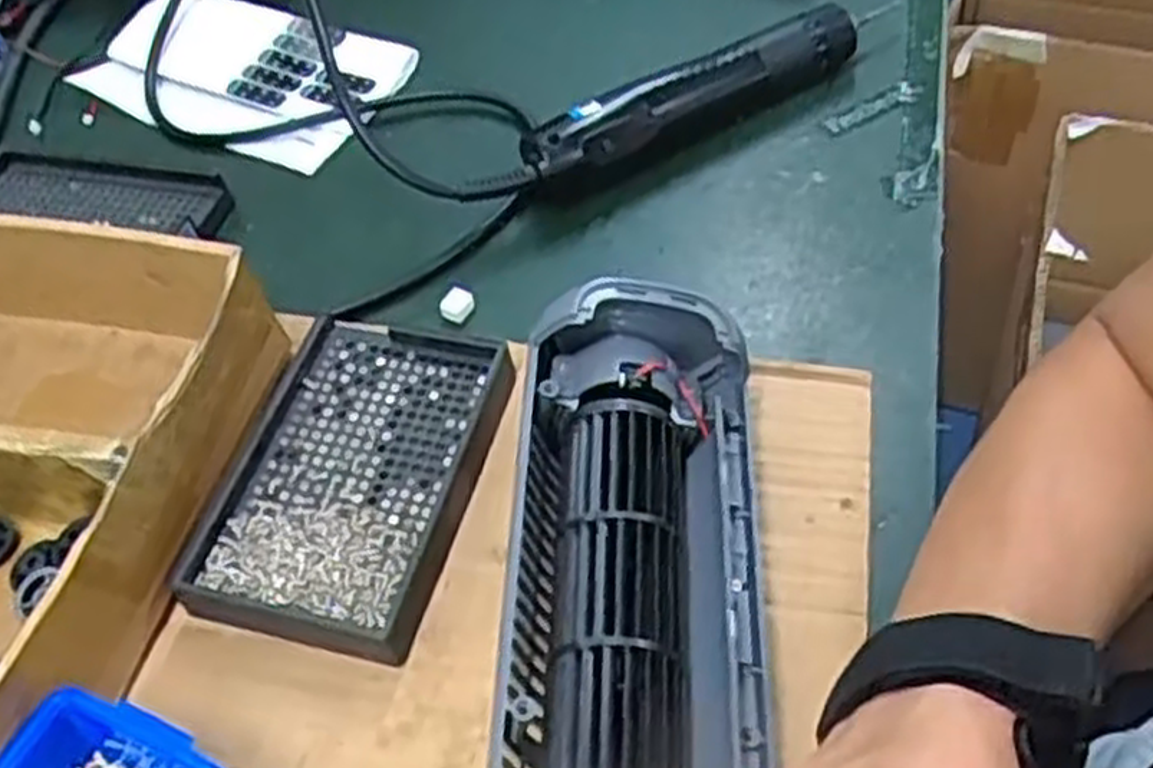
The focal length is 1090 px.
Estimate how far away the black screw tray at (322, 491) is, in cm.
43.9
